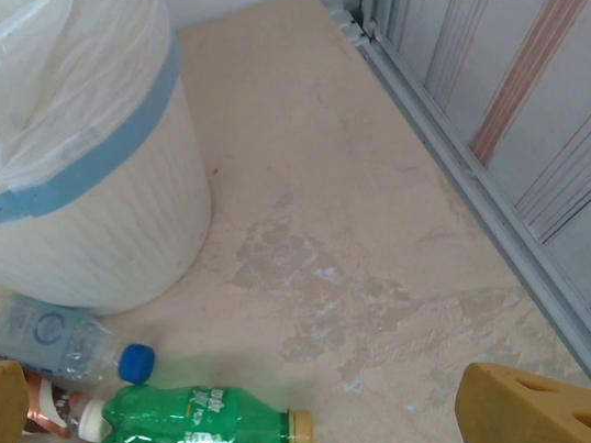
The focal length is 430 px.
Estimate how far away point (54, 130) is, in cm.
20.0
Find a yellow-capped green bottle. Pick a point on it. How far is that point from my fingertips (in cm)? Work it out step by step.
Where the fingertips would meet: at (241, 383), depth ~ 9.4 cm
Yellow-capped green bottle: at (191, 429), depth ~ 31.0 cm
Forward = object depth - fingertip depth = 31.0 - 9.4 = 21.6 cm
Right of the fingertips ~ -3.4 cm
Down from the fingertips ~ 11.1 cm
Distance = sqrt(forward**2 + right**2 + down**2) = sqrt(21.6**2 + (-3.4)**2 + 11.1**2) = 24.5 cm
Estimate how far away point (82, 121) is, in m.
0.209
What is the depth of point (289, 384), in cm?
37.2
